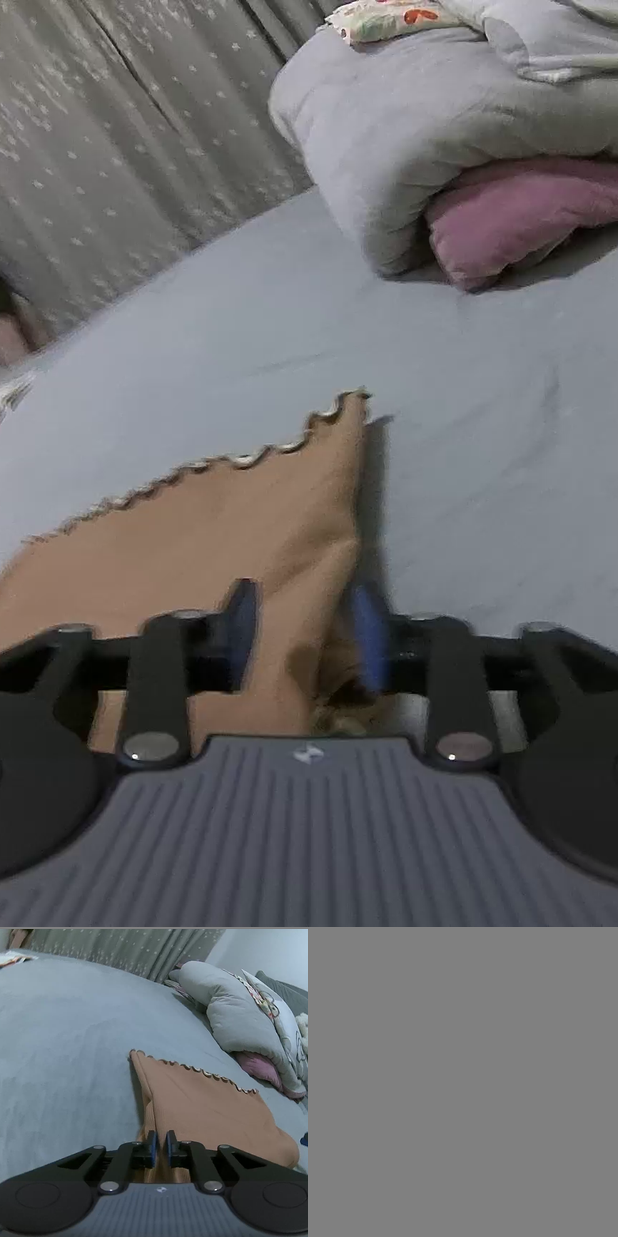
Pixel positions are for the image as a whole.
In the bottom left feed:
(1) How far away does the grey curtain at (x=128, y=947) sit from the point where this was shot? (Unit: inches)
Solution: 66 in
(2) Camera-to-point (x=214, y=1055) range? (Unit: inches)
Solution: 21 in
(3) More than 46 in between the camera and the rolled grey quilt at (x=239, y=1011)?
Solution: no
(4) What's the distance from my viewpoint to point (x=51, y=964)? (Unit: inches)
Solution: 26 in
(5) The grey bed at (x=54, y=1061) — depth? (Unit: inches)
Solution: 9 in
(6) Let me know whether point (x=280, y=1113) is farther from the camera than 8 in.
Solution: yes
